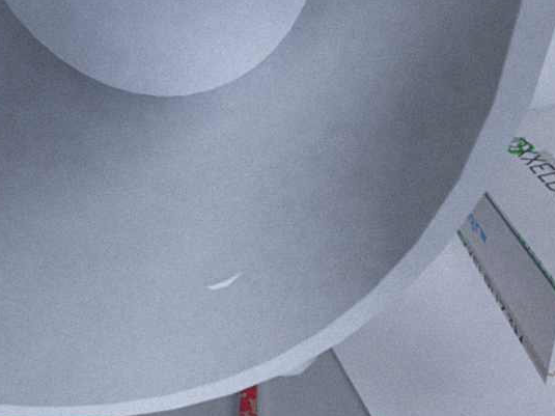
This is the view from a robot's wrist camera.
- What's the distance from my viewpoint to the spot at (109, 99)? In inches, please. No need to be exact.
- 5 in
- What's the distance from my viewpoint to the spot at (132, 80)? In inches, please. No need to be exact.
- 5 in
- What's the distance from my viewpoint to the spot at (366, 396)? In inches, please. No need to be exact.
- 10 in
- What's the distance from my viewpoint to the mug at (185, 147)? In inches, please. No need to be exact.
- 4 in
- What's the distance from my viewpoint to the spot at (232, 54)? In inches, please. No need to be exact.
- 5 in
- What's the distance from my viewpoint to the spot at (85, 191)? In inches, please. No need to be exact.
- 4 in
